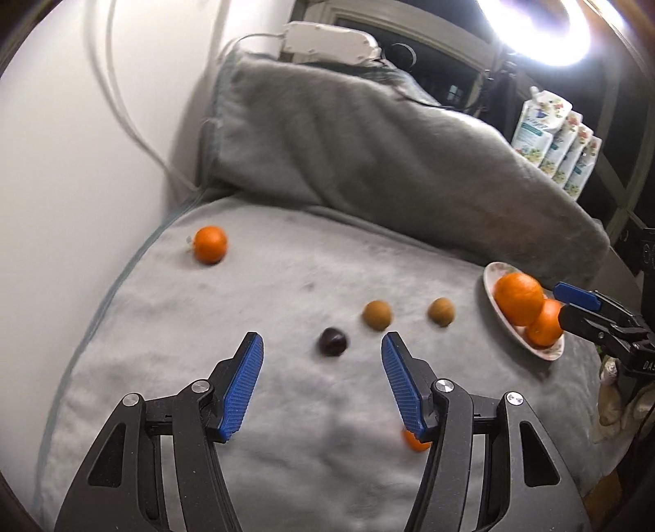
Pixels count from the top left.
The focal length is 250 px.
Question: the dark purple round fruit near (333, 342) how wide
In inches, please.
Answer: 0.9

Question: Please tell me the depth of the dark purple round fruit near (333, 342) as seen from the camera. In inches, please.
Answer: 7.5

